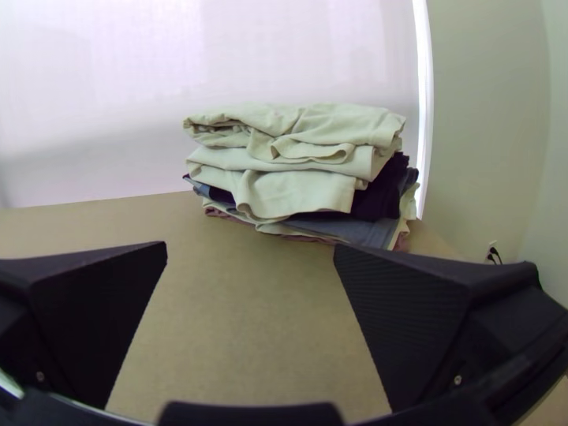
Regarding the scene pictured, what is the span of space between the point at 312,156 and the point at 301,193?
0.134ft

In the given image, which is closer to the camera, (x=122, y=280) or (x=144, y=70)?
(x=122, y=280)

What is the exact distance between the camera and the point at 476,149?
65.3 cm

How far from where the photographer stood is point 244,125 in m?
0.35

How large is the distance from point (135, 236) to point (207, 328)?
229 mm

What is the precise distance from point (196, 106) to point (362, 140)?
0.42m

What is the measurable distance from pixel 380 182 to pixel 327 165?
0.209 ft

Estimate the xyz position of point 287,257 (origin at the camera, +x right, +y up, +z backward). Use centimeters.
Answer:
(0.5, -5.5, -33.0)

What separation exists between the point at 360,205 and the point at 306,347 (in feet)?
0.49

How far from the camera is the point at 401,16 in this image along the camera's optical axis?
0.51 m

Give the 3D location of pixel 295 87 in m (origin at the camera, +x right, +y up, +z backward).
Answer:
(0.030, 0.275, -0.557)

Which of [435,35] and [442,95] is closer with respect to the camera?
[435,35]

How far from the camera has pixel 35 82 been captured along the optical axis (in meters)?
0.41

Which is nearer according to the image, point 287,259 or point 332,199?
point 332,199

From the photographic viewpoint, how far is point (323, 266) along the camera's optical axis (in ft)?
1.02

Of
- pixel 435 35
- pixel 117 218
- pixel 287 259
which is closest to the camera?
pixel 287 259

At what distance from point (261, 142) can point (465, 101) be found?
26.52 inches

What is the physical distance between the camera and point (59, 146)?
499 millimetres

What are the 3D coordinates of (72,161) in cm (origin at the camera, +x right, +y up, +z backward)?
(-52.9, 11.7, -52.2)

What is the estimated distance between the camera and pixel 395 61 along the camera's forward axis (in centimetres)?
56.2

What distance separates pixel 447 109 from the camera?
0.62 metres

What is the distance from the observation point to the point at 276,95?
21.92 inches

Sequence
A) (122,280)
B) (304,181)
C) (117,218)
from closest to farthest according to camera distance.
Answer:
(122,280) < (304,181) < (117,218)
